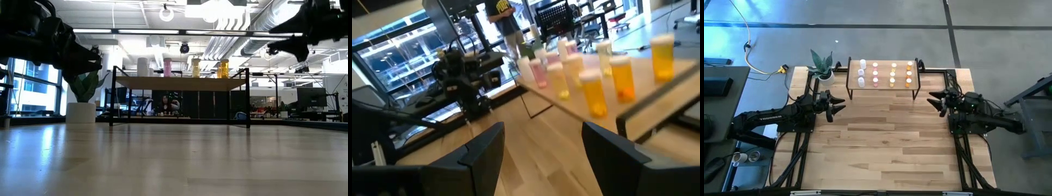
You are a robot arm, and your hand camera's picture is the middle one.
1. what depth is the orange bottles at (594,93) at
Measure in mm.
Roughly 218 millimeters from the viewpoint.
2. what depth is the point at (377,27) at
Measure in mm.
Roughly 2906 millimeters from the viewpoint.
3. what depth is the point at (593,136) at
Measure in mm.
Roughly 90 millimeters from the viewpoint.
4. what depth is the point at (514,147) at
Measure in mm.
Roughly 493 millimeters from the viewpoint.
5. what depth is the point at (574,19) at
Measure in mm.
Roughly 2572 millimeters from the viewpoint.
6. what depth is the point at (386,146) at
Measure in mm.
Roughly 662 millimeters from the viewpoint.
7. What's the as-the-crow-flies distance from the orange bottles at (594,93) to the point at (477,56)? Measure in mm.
Just about 482 millimeters.
